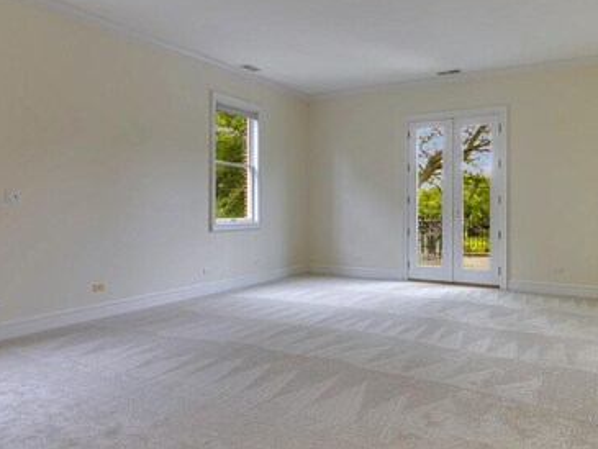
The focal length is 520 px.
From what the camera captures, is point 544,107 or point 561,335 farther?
point 544,107

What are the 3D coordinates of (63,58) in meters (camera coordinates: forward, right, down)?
(4.80, -2.20, -1.56)

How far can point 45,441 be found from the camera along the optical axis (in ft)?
8.37

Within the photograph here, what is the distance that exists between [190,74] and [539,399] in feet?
16.6

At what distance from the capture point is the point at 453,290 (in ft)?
22.2

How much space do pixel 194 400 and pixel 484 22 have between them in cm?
435

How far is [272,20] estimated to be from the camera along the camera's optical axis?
506 centimetres

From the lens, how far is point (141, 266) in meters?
5.66

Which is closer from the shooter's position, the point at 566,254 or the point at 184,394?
the point at 184,394

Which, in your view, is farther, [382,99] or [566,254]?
[382,99]

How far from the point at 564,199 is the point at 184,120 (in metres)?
4.83

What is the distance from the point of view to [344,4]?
4612 millimetres

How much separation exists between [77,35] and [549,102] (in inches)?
220

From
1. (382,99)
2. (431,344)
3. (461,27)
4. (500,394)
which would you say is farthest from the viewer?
(382,99)

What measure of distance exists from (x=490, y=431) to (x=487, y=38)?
14.3ft

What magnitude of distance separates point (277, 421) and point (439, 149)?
5468mm

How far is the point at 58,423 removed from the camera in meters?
2.76

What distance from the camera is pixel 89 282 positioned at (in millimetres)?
5106

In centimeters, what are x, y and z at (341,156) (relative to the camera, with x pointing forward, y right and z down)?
(819, 69, -110)

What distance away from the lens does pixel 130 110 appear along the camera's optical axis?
18.0 feet

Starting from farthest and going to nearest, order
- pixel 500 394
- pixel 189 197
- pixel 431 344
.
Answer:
pixel 189 197, pixel 431 344, pixel 500 394

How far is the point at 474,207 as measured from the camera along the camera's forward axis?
7.09 m

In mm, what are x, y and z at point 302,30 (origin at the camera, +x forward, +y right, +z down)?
(5320, 38, -2045)
